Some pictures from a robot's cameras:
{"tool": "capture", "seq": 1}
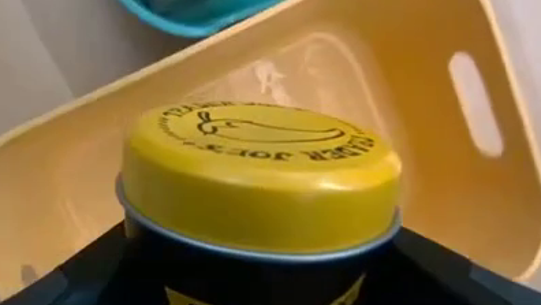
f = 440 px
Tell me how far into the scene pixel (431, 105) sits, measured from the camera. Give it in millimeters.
224 millimeters
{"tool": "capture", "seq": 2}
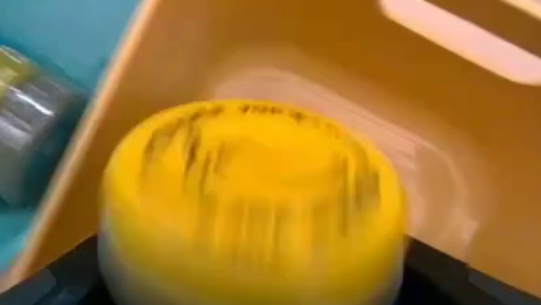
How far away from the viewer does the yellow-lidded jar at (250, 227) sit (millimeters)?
69 millimeters
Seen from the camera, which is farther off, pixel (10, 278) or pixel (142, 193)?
pixel (10, 278)
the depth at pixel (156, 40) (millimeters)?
108 millimeters
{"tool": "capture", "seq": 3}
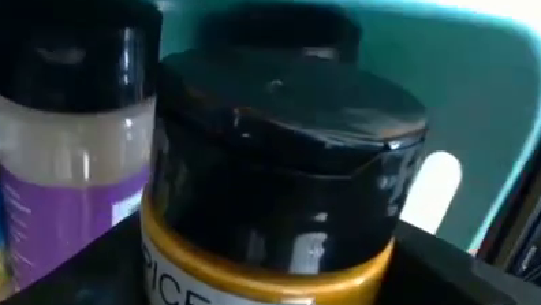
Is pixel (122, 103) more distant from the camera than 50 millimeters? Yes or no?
yes
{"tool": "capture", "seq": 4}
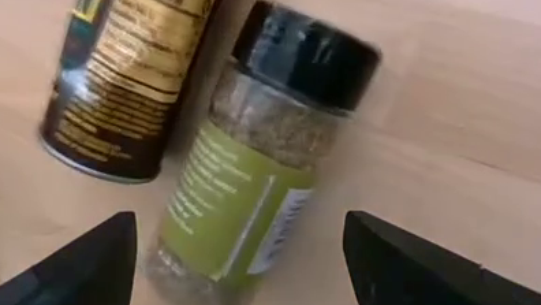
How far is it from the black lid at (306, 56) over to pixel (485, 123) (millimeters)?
74 millimeters
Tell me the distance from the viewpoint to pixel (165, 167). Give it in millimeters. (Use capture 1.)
66 millimeters
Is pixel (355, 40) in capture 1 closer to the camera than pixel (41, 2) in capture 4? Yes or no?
no
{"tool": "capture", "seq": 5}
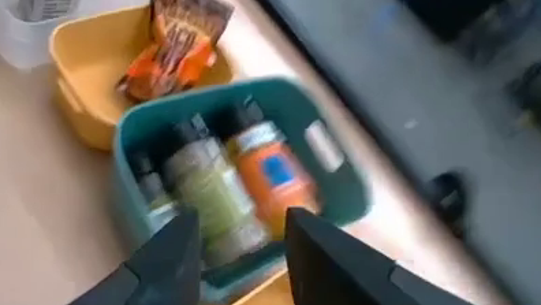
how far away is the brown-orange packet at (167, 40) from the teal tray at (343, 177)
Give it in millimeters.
202 millimeters
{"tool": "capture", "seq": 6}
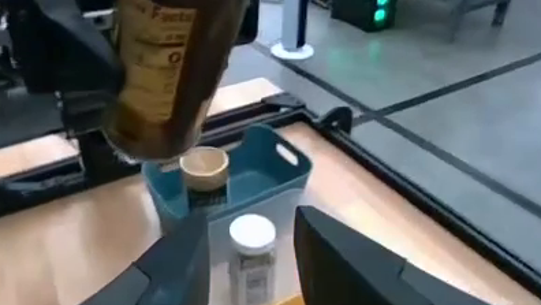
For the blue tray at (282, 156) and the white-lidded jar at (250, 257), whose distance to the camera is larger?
the blue tray
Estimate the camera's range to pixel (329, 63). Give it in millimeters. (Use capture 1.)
237 millimeters
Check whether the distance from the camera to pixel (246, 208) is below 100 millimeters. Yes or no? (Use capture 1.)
yes
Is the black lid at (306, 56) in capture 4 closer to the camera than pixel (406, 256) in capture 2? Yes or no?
no
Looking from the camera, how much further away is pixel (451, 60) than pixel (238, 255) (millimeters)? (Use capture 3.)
72 millimeters
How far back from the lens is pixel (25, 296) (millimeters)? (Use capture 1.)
59 millimeters
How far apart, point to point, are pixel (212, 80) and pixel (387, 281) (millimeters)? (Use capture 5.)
369 millimeters
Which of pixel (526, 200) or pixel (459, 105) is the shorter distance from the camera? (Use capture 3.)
pixel (459, 105)
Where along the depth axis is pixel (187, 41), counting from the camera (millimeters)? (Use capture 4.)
140 millimeters
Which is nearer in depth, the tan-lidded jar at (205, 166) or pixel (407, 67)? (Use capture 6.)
the tan-lidded jar at (205, 166)
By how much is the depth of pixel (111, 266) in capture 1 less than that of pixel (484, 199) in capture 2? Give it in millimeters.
101 millimeters
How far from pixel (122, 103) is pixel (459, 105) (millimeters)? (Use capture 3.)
102 millimeters
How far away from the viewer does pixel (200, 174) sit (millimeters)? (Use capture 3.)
64 millimeters
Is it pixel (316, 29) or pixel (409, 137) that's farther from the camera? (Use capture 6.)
pixel (316, 29)
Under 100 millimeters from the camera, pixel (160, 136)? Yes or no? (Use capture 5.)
no
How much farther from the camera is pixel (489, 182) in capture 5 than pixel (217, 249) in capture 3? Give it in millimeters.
2389 millimeters
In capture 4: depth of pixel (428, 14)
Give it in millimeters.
162 millimeters
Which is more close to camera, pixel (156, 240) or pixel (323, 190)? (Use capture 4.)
pixel (156, 240)
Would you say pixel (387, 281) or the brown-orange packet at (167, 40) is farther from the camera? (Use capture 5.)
the brown-orange packet at (167, 40)
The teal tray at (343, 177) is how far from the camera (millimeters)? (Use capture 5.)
413 millimeters
